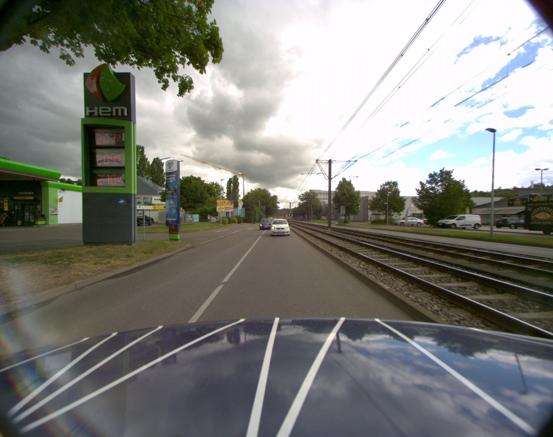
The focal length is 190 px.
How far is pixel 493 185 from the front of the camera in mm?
14670

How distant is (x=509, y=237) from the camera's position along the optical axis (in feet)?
47.3

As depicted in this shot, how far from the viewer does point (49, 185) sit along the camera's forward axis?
18.3m

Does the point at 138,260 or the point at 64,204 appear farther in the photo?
the point at 64,204

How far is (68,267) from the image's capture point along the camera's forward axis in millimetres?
5488

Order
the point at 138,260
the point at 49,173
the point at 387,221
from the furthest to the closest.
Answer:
the point at 387,221 → the point at 49,173 → the point at 138,260

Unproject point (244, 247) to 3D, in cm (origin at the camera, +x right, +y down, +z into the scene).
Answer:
(-189, 155, 1113)

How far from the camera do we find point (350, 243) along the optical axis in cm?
1145

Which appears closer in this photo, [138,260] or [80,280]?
[80,280]

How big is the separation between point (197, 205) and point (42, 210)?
55.0 feet

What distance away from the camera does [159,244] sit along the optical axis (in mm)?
10197

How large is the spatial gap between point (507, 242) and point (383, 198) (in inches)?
1052

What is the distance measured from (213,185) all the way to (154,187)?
74.2 ft

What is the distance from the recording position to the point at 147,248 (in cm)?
845

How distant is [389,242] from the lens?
1272 cm

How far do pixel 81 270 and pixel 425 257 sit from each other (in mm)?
11290

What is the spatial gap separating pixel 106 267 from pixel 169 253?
112 inches

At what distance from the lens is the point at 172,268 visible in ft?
22.4

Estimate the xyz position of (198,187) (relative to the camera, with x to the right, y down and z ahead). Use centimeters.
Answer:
(-1295, -541, 3174)

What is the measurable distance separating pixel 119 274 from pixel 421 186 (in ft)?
111

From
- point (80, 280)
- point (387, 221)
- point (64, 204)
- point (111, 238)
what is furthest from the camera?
point (387, 221)

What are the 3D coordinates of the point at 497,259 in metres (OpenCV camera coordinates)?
(7.88, 1.39, 6.96)
